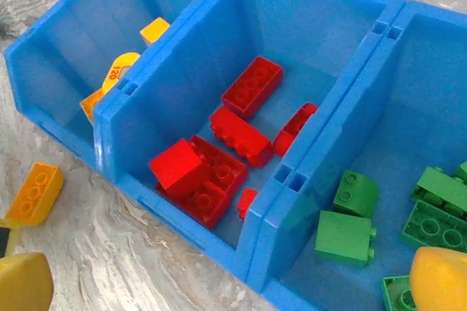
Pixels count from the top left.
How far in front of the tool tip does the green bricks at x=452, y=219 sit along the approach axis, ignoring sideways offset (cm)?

15.0

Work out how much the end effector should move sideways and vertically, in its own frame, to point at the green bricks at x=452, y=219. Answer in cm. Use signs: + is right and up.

[+17.0, -10.8]

